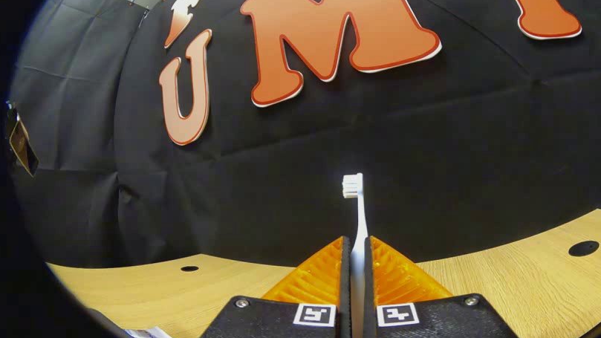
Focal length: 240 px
How far back from the lens is point [203, 71]?
=> approximately 48.6 centimetres
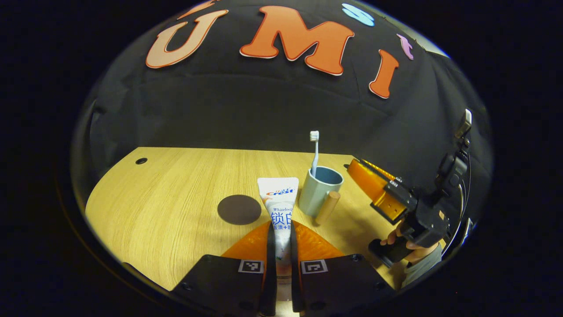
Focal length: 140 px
How far back from the lens is point [370, 106]?
=> approximately 53.4 centimetres
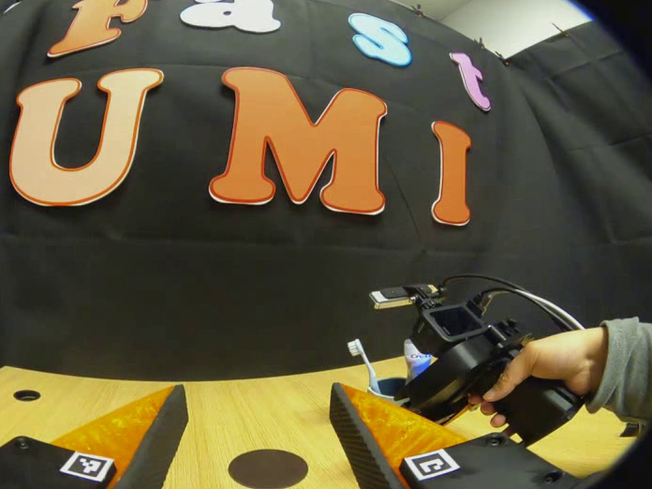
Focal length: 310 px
How far back from the lens is point [56, 326]?
=> approximately 37.7 centimetres
